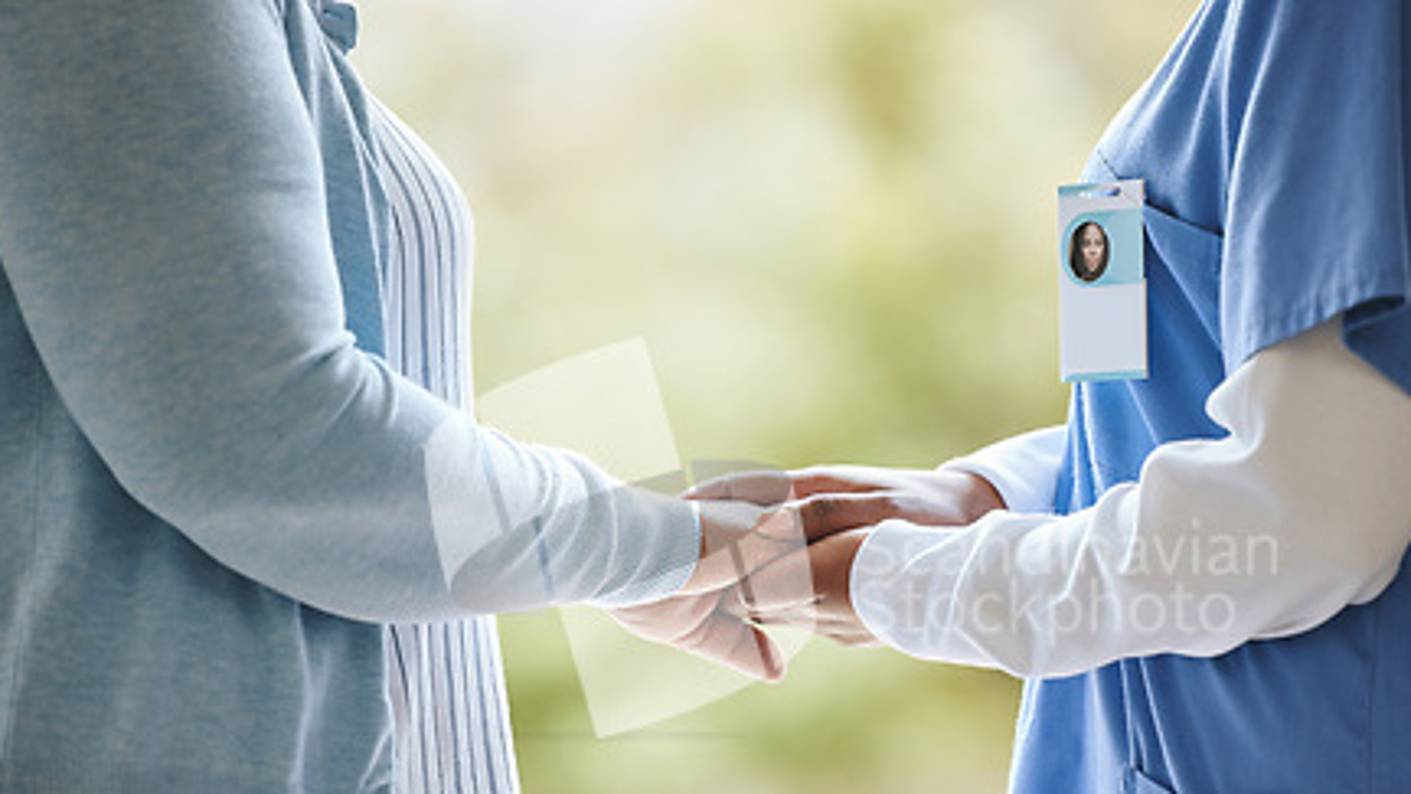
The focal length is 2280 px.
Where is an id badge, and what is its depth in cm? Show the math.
Position in the image: (1102, 282)
Edge pixels: (1102, 184), (1102, 377)
Apparent size = 377 - 184 = 193 px
True size ≈ 9.2 cm
Depth = focal length · true size / apparent size = 2280 · 9.2 / 193 = 108.7 cm
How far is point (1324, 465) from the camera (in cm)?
97.9
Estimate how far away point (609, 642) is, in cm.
120.5
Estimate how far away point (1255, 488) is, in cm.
98.8
